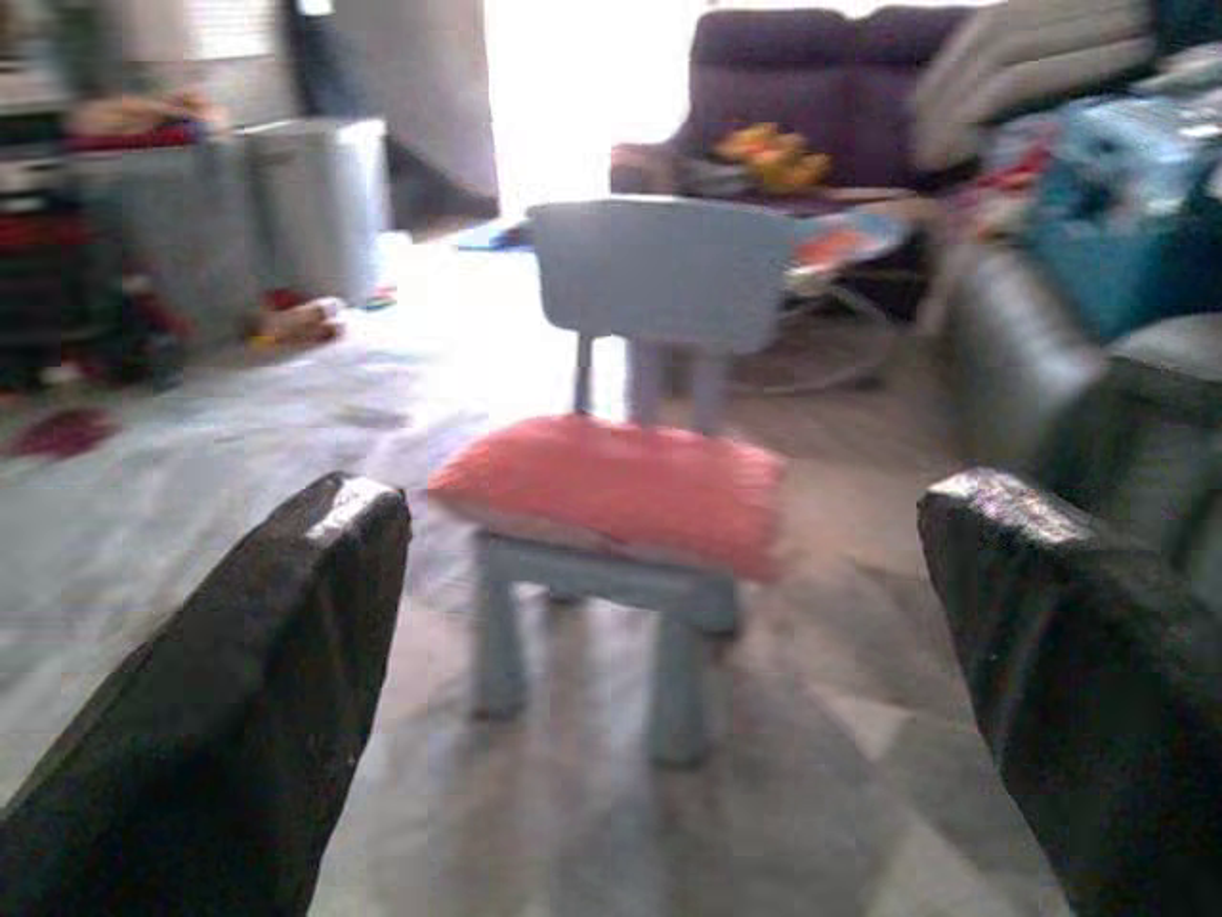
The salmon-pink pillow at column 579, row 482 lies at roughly 0.931 m from the camera.
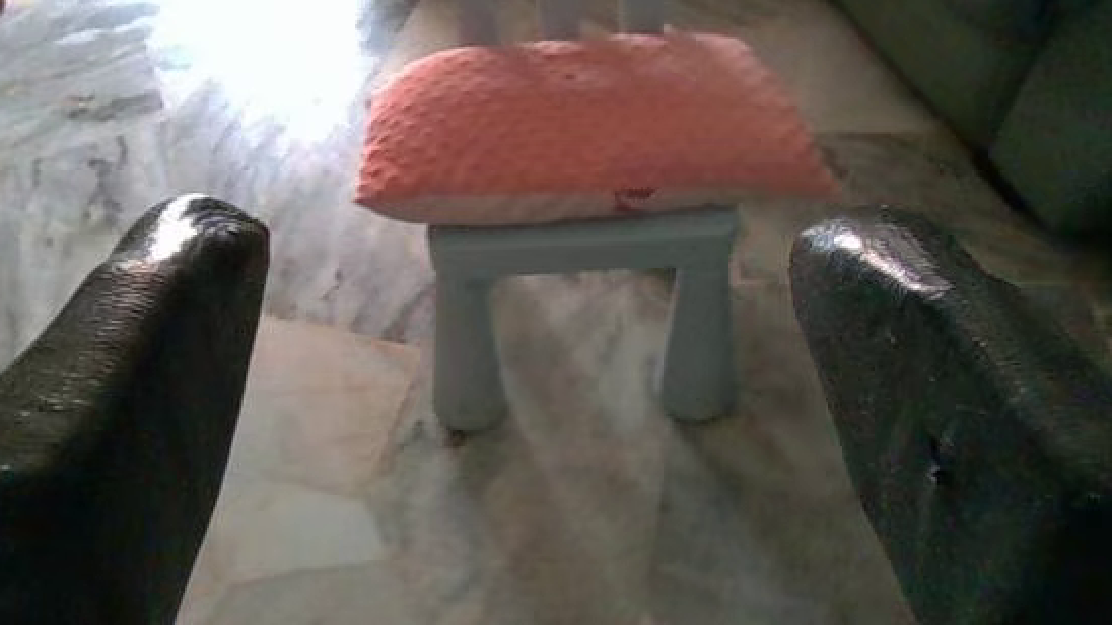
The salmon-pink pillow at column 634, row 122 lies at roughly 0.762 m from the camera.
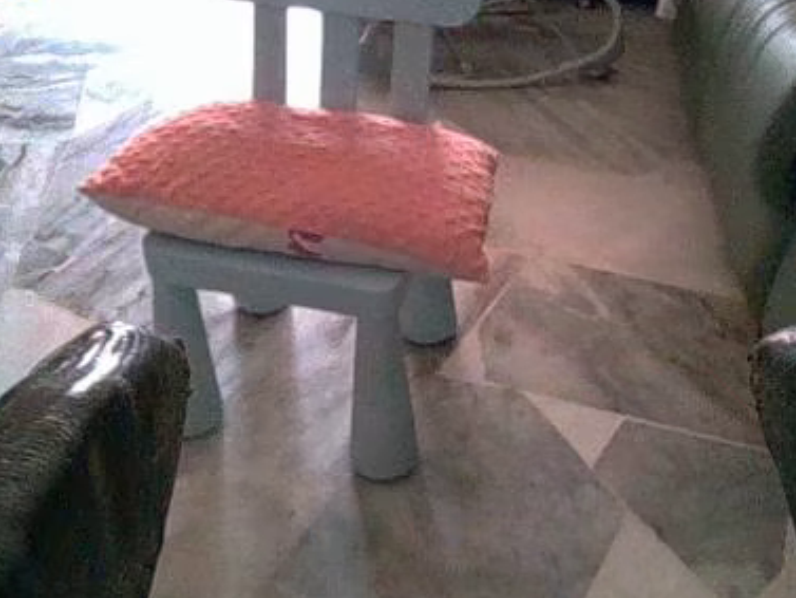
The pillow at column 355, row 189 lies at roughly 0.889 m from the camera.
